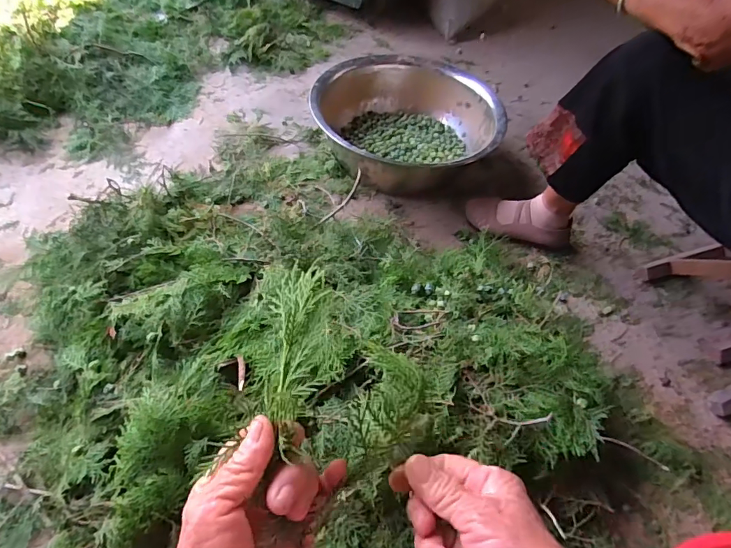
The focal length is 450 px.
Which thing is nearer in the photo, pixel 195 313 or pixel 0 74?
pixel 195 313

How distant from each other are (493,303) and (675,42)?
1.485 ft

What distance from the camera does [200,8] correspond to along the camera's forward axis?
1.40 m

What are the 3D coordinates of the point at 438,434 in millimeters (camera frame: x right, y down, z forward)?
(100, 218, 609)

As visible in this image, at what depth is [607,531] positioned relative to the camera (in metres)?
0.67

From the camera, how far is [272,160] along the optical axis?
108.9 cm

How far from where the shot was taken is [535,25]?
59.68 inches

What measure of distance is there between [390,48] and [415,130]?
1.499ft

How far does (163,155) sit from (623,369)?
1094mm

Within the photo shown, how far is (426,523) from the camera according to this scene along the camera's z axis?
275 mm

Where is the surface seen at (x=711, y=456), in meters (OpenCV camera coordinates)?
(0.567, 0.298, 0.733)

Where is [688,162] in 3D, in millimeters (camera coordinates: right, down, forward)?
(476, -165, 661)

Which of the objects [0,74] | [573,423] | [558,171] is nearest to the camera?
[573,423]

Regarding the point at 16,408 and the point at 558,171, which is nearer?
the point at 16,408

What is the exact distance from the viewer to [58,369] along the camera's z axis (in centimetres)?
74.7

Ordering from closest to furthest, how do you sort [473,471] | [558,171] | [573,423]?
[473,471], [573,423], [558,171]

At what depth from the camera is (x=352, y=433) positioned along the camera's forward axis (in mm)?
626

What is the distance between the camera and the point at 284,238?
823 mm

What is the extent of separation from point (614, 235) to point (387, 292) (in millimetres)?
620

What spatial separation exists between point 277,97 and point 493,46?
2.546ft

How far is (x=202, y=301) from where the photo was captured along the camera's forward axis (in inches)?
27.62

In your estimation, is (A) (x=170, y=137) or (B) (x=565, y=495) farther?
(A) (x=170, y=137)

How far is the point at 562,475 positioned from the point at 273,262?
0.56 m
